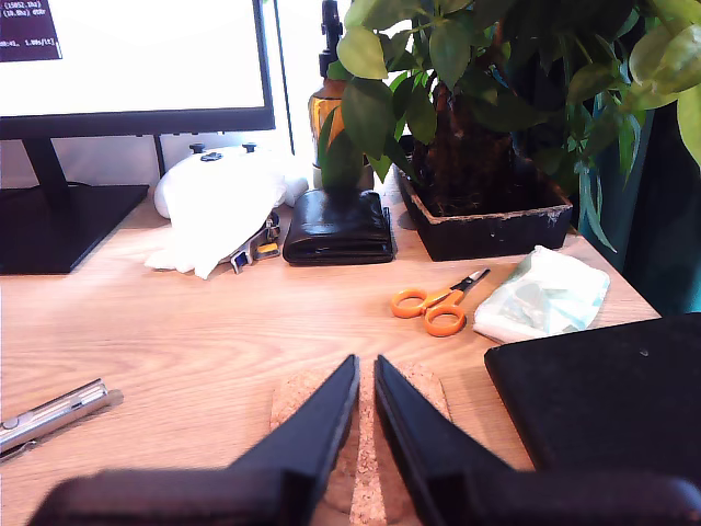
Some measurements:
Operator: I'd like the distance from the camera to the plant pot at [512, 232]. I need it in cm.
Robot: About 41.0 cm.
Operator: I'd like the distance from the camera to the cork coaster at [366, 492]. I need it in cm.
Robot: About 24.1 cm.
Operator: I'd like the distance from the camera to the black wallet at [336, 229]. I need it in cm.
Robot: About 43.0 cm.
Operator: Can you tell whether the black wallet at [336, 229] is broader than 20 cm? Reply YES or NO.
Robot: NO.
